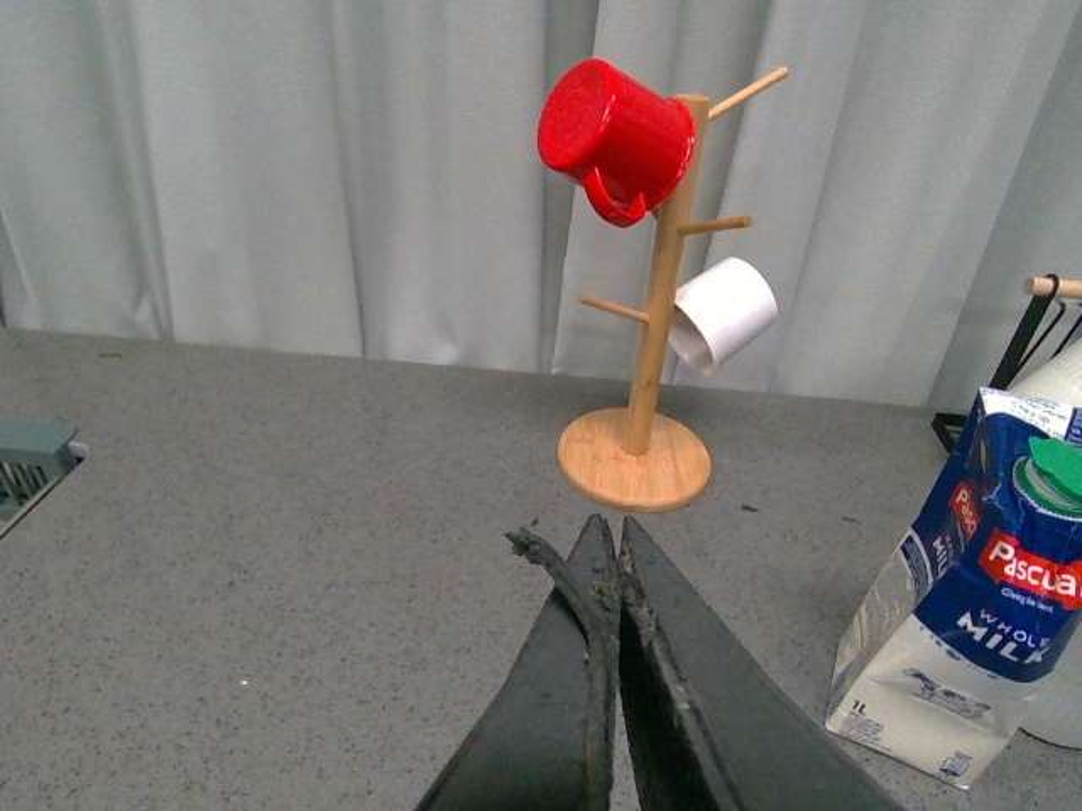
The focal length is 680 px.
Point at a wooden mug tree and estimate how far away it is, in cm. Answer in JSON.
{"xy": [629, 457], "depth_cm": 57.1}
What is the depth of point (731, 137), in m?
0.569
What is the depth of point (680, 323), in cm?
53.4
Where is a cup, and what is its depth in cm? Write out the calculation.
Location: (727, 304)
Opposite edges: (691, 280), (744, 346)
Apparent span = sqrt((744 - 691)^2 + (346 - 280)^2) = 85 px
Physical span: about 6.4 cm
Distance from the camera = focal length * physical span / apparent span = 680 * 6.4 / 85 = 51.2 cm
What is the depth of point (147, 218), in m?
0.649
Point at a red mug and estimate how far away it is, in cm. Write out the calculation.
Location: (621, 139)
Opposite edges: (558, 81), (674, 190)
Apparent span = sqrt((674 - 558)^2 + (190 - 81)^2) = 159 px
Physical span: about 9.6 cm
Distance from the camera = focal length * physical span / apparent span = 680 * 9.6 / 159 = 41.1 cm
